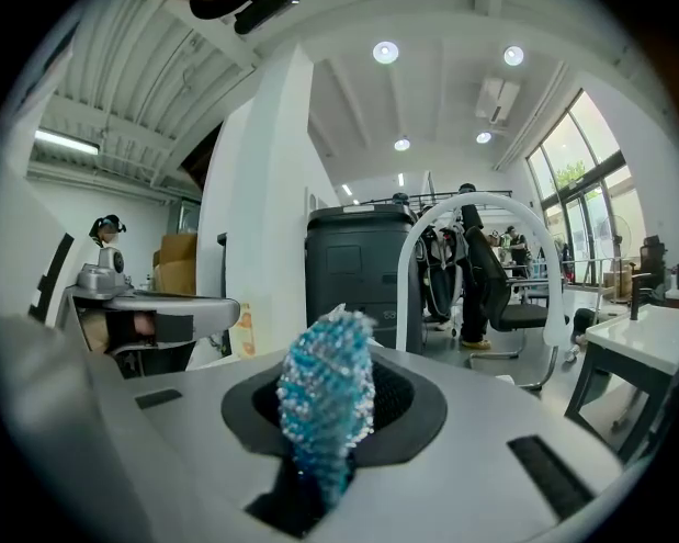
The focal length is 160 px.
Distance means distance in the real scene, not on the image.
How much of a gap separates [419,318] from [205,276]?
1.466 meters

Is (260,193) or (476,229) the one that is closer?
(260,193)

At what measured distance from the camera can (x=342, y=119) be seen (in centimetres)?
351.8

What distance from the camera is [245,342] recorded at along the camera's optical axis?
1.149 ft

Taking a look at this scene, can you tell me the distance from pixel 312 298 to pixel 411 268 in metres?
0.470

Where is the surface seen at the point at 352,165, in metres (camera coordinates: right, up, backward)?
(0.462, 3.712, -5.151)

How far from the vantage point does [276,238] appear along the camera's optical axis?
538 millimetres

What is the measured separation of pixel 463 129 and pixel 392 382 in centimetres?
625.7

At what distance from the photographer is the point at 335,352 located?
0.239 feet

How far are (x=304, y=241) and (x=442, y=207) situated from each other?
604mm

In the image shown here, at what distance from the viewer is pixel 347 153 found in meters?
4.788

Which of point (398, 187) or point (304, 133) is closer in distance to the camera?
point (304, 133)

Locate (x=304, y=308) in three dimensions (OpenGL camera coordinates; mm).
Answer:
(-148, -158, -685)

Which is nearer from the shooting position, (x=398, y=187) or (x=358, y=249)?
(x=358, y=249)

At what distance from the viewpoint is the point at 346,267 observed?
71.7 centimetres

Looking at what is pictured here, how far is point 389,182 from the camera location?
5.146 meters

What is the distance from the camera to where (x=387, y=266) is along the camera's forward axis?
27.45 inches

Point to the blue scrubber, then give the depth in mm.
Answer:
(327, 405), 60 mm
